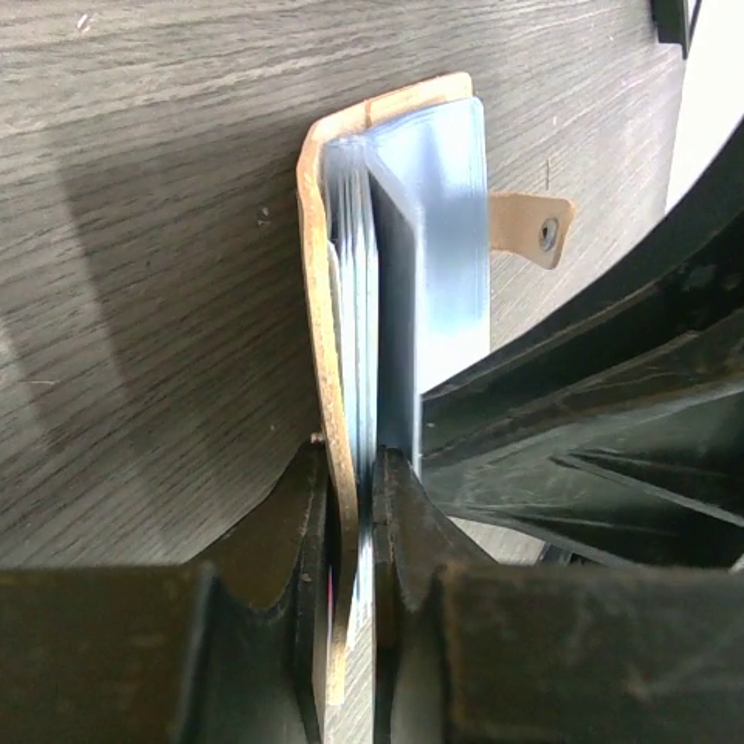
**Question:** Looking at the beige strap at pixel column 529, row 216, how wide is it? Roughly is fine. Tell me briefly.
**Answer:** 2cm

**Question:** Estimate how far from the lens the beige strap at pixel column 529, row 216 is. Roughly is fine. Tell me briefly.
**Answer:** Approximately 22cm.

